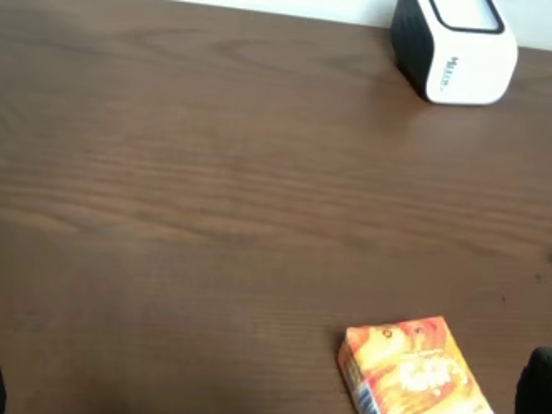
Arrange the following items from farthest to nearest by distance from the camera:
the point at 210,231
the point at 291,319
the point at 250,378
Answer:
1. the point at 210,231
2. the point at 291,319
3. the point at 250,378

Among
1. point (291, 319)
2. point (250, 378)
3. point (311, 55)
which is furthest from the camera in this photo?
point (311, 55)

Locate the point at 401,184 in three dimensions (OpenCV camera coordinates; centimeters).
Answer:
(9.2, -1.7, 40.3)

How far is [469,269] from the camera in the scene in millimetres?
352

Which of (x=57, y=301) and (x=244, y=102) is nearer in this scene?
(x=57, y=301)

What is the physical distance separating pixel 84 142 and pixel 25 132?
1.57 inches

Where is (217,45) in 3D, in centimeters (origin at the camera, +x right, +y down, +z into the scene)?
(-5.6, -15.4, 50.9)

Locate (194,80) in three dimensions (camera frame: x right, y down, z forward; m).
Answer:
(-0.070, -0.107, 0.455)

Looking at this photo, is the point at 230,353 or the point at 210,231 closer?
the point at 230,353

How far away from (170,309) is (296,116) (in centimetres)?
21.7

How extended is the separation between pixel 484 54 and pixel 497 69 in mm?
24

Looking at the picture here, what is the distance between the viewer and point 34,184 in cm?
32.9

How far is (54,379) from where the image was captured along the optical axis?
0.245 metres

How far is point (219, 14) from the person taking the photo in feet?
1.841

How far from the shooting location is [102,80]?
0.427m

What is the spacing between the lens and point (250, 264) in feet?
1.045

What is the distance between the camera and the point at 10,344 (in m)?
0.252

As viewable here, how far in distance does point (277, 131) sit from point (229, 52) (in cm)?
12.4

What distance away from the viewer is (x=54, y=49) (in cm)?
45.0

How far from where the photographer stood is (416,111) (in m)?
0.488

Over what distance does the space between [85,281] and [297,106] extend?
0.242 m

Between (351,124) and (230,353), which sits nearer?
(230,353)
